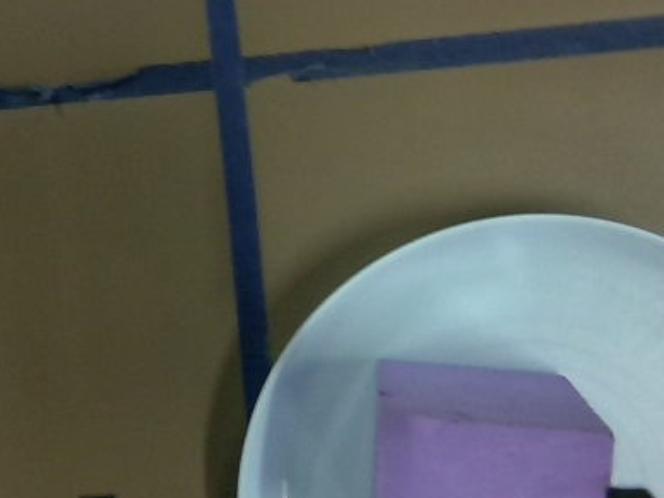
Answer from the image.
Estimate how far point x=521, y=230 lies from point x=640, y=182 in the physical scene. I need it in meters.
About 0.044 m
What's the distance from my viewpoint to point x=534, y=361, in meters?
About 0.262 m
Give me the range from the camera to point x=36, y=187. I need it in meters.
About 0.268 m
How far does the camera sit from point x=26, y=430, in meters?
About 0.277 m
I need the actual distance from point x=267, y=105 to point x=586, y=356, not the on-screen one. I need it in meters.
About 0.133 m
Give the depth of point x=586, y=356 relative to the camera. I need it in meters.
About 0.261 m
